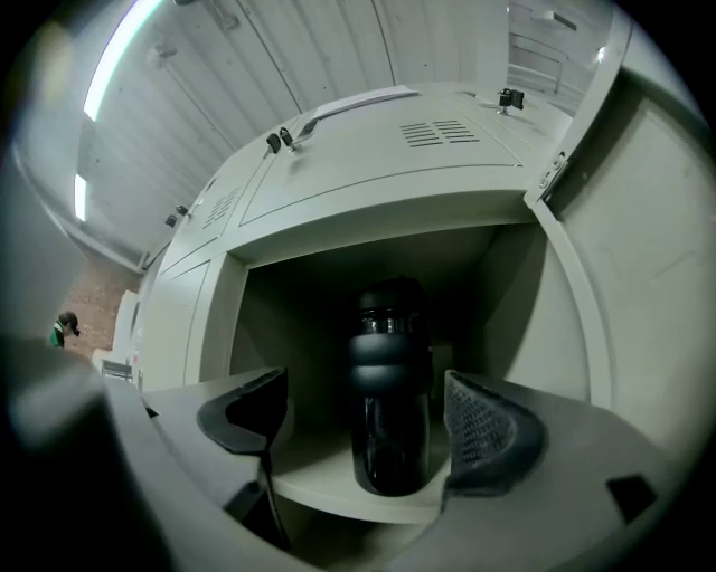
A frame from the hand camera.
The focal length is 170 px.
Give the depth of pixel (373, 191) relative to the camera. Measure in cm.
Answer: 11.0 centimeters
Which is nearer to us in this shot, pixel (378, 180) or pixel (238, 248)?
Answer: pixel (378, 180)
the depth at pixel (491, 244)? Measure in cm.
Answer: 17.3 centimeters
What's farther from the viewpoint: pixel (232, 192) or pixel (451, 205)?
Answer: pixel (232, 192)
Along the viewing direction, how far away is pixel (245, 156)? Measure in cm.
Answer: 29.4 centimeters
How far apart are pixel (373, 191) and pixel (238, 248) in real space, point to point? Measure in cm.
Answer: 12.7 centimeters
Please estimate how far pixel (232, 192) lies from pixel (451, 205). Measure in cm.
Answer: 29.5 centimeters
